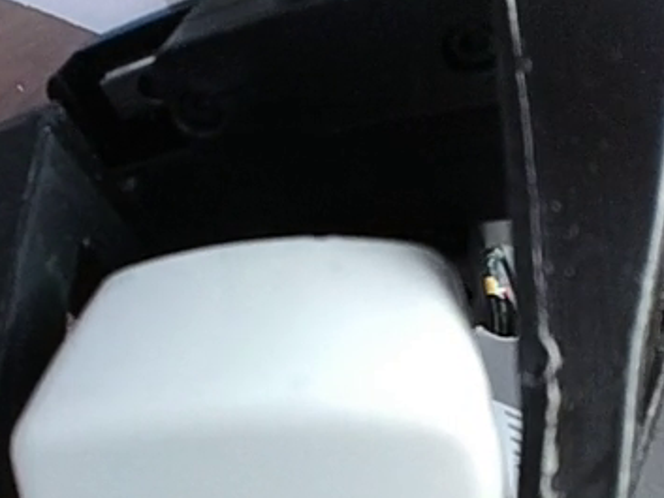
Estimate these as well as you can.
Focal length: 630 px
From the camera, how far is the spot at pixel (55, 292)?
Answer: 7.6 centimeters
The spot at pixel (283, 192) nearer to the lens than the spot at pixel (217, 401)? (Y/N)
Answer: N
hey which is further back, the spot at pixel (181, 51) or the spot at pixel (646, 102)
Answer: the spot at pixel (181, 51)
